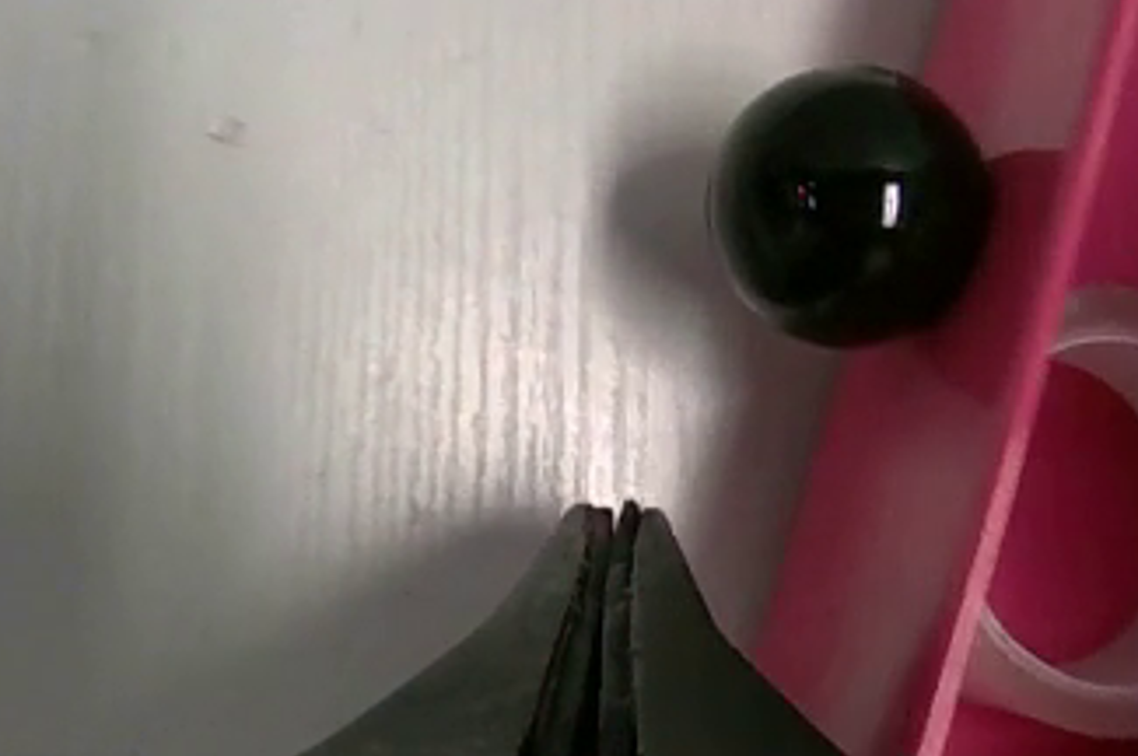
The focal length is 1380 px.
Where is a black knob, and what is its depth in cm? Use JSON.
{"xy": [849, 183], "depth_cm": 13.9}
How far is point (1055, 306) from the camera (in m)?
0.131
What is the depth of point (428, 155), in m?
0.166
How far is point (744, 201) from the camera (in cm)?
14.4
